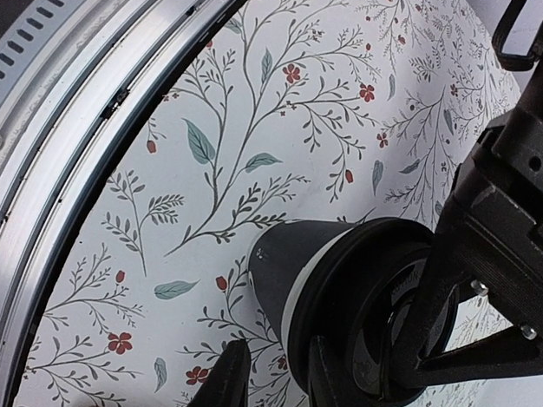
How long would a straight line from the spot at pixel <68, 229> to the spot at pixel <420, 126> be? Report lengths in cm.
32.6

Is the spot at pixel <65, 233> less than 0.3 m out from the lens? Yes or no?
Yes

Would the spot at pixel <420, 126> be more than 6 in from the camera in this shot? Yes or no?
Yes

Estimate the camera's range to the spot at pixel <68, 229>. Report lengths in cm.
15.9

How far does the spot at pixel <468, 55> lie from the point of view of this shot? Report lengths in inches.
13.1

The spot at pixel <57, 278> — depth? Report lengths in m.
0.156

